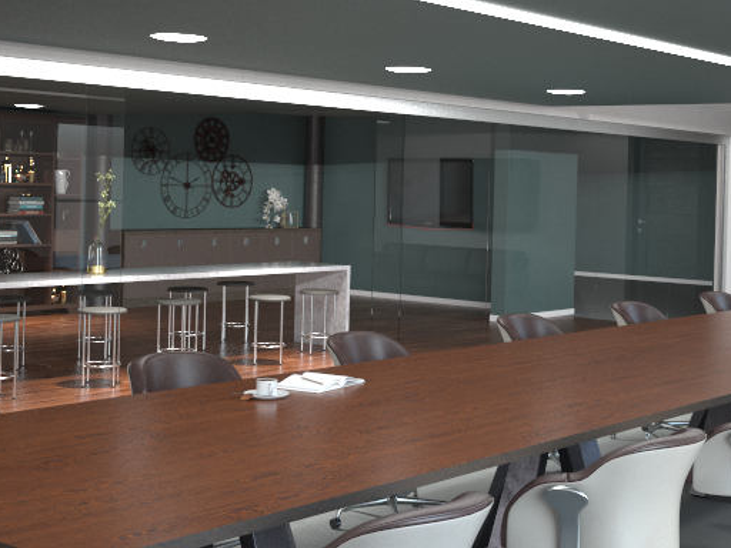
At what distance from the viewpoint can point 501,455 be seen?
3316mm

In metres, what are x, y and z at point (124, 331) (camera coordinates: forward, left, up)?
(11.73, 2.15, -0.51)

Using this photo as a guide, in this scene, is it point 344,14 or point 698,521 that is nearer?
point 344,14

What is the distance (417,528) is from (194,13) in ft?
9.60

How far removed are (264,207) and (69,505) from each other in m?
12.7

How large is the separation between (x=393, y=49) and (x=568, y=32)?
1.14m

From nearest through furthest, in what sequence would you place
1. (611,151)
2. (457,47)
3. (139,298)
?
(457,47) → (611,151) → (139,298)

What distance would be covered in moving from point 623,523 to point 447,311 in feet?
19.1

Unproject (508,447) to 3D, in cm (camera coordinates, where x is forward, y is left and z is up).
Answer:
(339, -38, -46)

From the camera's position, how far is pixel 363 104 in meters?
8.26

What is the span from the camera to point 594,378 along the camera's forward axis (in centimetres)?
461

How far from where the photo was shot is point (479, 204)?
30.5 ft

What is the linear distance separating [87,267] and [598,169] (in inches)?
200

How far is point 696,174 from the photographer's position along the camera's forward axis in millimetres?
11802

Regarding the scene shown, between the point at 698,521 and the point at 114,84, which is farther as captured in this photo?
the point at 114,84

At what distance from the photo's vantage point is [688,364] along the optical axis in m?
5.01

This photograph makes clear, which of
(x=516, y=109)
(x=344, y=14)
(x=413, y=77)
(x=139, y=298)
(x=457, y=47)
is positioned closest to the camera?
(x=344, y=14)

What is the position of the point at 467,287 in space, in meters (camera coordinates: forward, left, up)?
(9.25, -0.75, -0.10)

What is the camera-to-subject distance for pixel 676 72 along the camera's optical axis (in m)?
6.51

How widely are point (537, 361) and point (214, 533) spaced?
2.63 m

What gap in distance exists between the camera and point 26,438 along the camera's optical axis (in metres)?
3.46

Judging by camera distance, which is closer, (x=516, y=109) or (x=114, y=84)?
(x=114, y=84)

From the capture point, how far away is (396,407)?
3.98 meters
